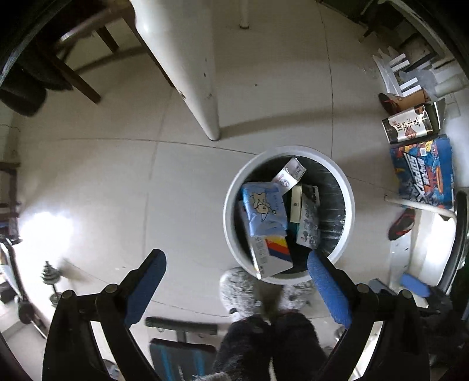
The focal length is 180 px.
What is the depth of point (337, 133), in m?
0.554
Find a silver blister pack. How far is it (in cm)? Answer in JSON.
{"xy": [308, 224], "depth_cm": 33.4}
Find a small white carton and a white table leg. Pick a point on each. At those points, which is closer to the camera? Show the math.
Small white carton: at (290, 174), depth ≈ 28.9 cm
White table leg: at (193, 70), depth ≈ 16.7 cm
Compare the depths: 16.7 < 28.9
Answer: white table leg
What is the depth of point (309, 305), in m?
0.583
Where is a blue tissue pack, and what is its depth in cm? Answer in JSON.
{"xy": [264, 209], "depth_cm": 28.7}
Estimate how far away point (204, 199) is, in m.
0.550
